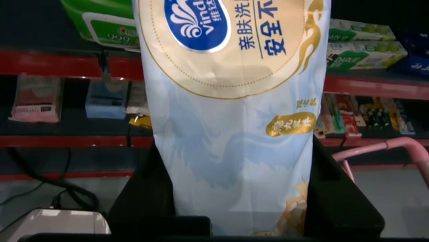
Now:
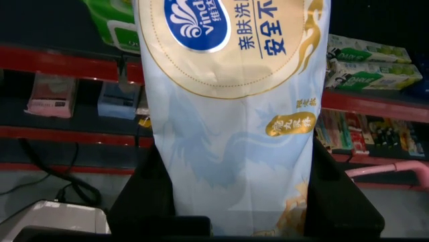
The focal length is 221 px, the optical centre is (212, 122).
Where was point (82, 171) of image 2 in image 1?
[76, 177]
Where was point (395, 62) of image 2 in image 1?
[380, 40]
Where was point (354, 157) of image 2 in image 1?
[347, 140]
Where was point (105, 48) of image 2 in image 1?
[84, 44]
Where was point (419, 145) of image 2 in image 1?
[409, 123]
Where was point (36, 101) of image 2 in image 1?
[20, 108]
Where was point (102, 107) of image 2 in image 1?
[90, 108]
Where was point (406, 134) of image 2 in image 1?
[396, 113]
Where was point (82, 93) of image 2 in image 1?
[69, 96]
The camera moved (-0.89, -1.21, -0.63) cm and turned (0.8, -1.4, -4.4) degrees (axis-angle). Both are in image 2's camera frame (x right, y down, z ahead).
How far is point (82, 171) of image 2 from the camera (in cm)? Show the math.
In image 1: (76, 177)
Lens distortion: small
With the camera's turn undone = (76, 177) rotated by (-0.8, 1.4, 4.4) degrees = (79, 169)
Disparity in x = 79 - 82 = -3 px, too small to triangulate
Depth by eye ≈ 108.6 cm
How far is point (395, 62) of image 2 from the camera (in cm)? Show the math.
In image 1: (380, 40)
Lens distortion: small
With the camera's turn undone = (380, 40) rotated by (-0.8, 1.4, 4.4) degrees = (394, 55)
Disparity in y = 55 - 62 = -7 px, too small to triangulate
Depth by eye ≈ 47.0 cm
